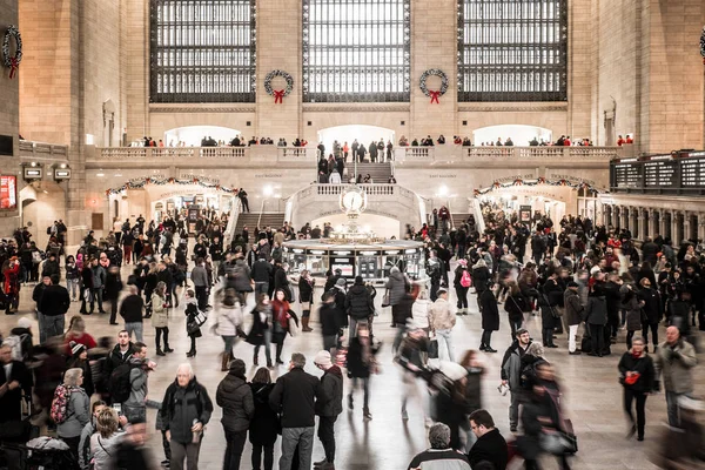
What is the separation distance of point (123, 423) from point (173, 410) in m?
0.60

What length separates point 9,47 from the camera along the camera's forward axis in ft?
96.6

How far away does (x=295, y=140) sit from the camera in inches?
1736

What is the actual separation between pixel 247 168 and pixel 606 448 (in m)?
31.7

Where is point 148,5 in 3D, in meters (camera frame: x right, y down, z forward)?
(-11.17, -12.59, 47.81)

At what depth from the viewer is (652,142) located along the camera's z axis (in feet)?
127

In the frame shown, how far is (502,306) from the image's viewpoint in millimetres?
20875

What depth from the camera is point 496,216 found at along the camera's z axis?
44.4 meters

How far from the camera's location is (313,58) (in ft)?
158

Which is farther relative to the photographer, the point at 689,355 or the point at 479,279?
the point at 479,279

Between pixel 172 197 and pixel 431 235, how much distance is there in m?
19.6

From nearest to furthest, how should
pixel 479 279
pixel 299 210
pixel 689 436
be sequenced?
pixel 689 436
pixel 479 279
pixel 299 210

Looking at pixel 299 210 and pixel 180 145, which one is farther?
pixel 180 145

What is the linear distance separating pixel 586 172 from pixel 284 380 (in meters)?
33.9

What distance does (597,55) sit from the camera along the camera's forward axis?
4634cm

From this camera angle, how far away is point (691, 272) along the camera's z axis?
1703cm

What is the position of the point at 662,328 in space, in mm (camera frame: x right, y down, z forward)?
(6314, 1905, 17797)

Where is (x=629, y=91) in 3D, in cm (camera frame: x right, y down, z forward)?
(1289, -671, 4066)

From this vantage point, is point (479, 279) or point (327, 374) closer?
point (327, 374)

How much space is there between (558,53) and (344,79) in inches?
466

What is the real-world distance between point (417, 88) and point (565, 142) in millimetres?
9207

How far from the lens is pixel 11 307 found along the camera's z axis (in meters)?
20.0

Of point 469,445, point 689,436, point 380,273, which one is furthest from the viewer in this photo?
point 380,273
